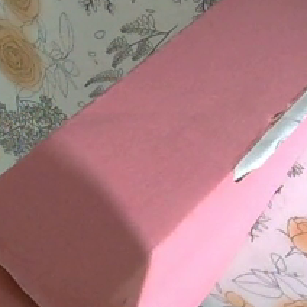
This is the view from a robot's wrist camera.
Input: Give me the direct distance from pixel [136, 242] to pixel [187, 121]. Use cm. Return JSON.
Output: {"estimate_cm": 2.9}
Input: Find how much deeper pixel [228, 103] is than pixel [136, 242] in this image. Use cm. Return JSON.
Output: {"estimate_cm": 2.3}
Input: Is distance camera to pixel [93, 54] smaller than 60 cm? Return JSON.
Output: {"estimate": true}
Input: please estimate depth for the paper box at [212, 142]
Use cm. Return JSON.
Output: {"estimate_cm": 11.2}
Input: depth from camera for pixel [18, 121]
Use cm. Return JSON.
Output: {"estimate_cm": 32.4}
